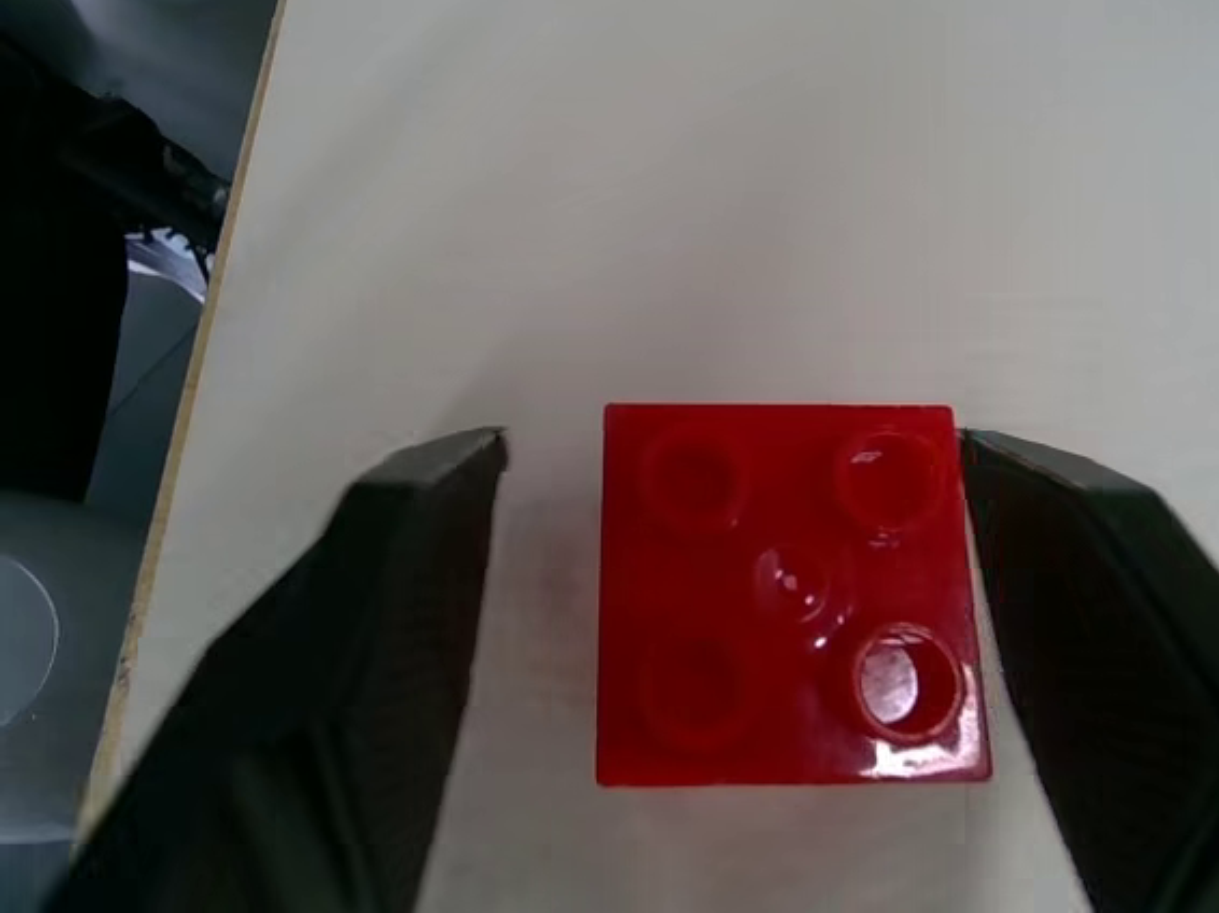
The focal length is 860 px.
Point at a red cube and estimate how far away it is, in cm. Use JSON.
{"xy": [787, 631], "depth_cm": 7.6}
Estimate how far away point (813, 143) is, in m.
0.135
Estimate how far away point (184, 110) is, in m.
0.320
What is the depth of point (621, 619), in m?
0.076
